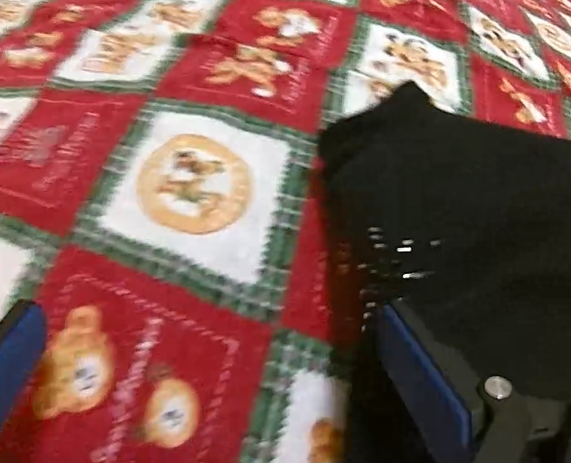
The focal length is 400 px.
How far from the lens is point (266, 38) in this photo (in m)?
0.248

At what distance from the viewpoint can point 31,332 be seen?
0.096 metres

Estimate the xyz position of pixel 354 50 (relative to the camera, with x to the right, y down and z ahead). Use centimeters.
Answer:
(5.2, -12.3, 25.1)

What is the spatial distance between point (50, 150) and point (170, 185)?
0.077 meters

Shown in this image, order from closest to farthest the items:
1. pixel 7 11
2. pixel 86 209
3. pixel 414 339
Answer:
pixel 414 339 → pixel 86 209 → pixel 7 11

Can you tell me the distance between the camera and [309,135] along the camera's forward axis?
0.202 m

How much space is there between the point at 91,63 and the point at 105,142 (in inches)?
3.47

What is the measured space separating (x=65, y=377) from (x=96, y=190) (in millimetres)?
89

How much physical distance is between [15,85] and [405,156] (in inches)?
9.89

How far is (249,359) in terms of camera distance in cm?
13.8

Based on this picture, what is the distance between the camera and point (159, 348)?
135mm

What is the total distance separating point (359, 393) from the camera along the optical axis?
0.133 metres

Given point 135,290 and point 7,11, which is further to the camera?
point 7,11

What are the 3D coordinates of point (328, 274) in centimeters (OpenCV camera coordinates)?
(1.8, 1.8, 16.1)

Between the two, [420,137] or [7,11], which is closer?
[420,137]

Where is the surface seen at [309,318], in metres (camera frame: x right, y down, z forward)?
(0.010, 0.034, 0.150)

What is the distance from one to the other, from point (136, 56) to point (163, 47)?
0.020 meters

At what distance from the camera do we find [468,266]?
12.1 cm

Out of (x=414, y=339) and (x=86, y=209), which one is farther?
(x=86, y=209)

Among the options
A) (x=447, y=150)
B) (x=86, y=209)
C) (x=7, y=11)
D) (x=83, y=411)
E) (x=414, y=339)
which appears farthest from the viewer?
(x=7, y=11)

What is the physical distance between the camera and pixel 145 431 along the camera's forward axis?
0.119 m

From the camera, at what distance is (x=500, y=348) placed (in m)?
0.110

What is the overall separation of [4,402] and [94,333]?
6.0 centimetres
